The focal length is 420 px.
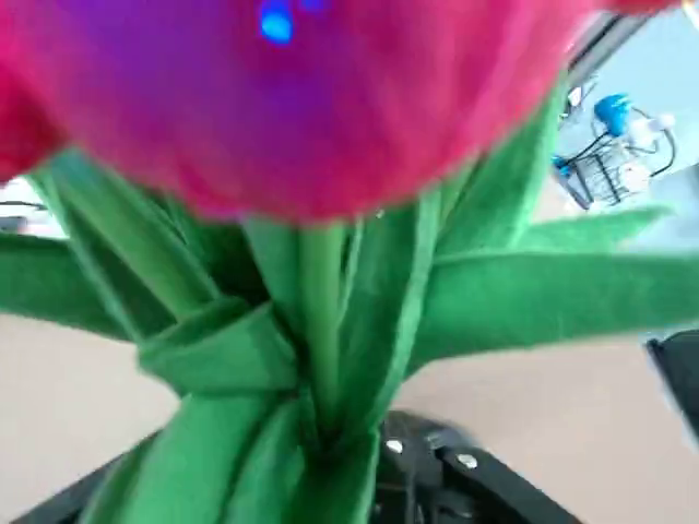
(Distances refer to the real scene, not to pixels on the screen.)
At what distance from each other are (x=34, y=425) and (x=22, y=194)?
31.4 centimetres

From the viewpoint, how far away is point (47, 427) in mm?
536

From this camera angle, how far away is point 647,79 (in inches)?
65.47

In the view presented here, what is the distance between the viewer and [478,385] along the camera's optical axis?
2.141 feet

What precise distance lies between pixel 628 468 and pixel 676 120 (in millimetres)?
1734

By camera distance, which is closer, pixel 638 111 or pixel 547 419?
pixel 547 419

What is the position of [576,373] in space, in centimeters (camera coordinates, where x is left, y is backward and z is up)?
(-36.4, -68.5, -17.6)

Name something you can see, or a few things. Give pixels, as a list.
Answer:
- red tulip (316, 119)

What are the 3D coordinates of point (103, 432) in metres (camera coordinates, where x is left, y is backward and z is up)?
(0.325, -0.546, -0.217)

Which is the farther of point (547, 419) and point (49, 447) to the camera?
point (547, 419)

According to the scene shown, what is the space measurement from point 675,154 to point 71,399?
7.393 ft

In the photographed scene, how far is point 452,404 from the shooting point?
637 mm

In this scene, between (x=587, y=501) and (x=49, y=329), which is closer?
(x=49, y=329)

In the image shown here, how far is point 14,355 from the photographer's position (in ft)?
1.80

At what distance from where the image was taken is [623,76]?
1.67 metres

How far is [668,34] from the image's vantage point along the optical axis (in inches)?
59.61

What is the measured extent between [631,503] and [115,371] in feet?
2.59

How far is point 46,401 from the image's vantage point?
0.54m
